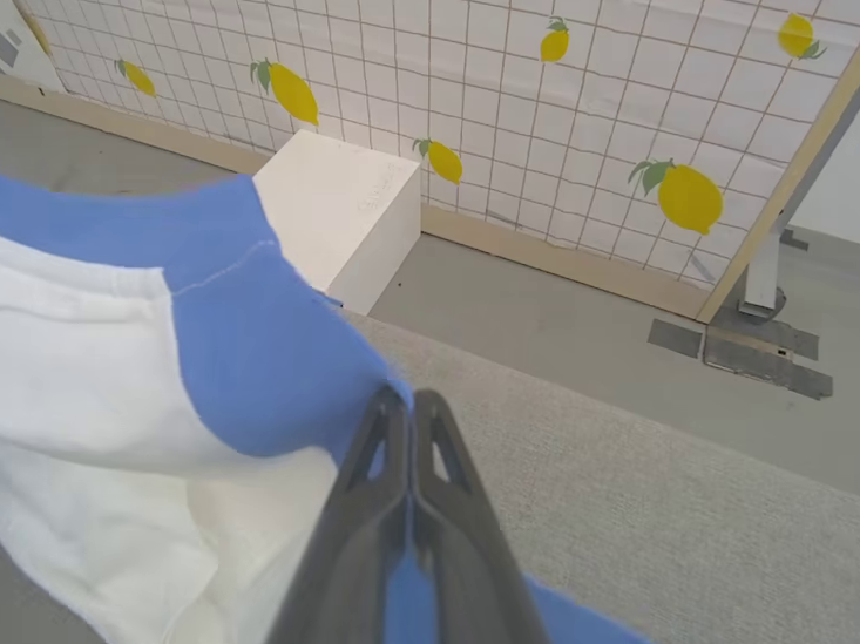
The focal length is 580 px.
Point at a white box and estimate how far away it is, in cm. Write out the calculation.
Pixel: (337, 189)
Endpoints: (270, 160), (407, 253)
Apparent span = sqrt((407 - 270)**2 + (253 - 160)**2) = 166 px
True span ~ 24.5 cm
Depth = focal length * true span / apparent span = 580 * 24.5 / 166 = 85.6 cm
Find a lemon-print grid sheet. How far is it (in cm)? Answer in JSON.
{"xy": [598, 68], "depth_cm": 62.1}
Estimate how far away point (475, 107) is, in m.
0.729
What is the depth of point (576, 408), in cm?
37.8
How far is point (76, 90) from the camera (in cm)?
110.3
